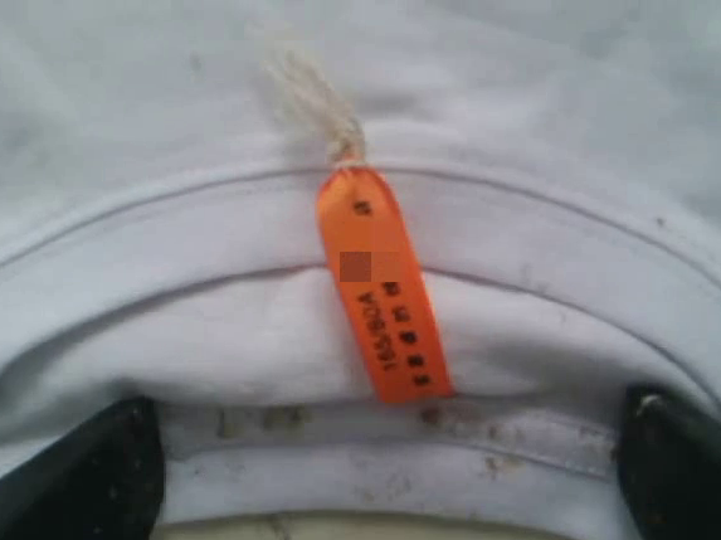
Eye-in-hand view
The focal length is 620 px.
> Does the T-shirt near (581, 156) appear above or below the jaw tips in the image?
In the image, the T-shirt near (581, 156) is above the jaw tips.
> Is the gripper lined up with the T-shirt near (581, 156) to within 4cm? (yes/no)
No
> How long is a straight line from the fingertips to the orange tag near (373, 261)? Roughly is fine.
Close to 4cm.
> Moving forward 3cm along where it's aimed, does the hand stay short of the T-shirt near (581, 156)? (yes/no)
No
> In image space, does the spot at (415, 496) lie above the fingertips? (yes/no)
No.
